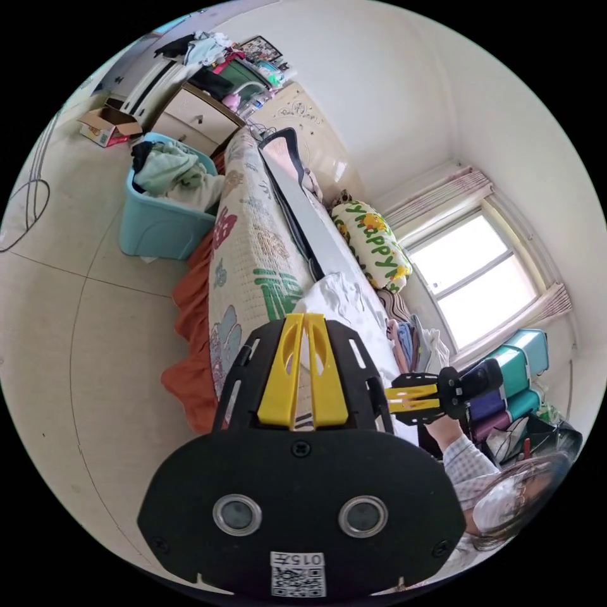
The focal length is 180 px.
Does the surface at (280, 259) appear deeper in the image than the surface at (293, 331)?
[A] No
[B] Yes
B
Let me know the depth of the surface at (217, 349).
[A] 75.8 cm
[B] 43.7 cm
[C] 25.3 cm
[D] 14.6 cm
C
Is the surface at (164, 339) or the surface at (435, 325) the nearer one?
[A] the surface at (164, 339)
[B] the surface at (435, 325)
A
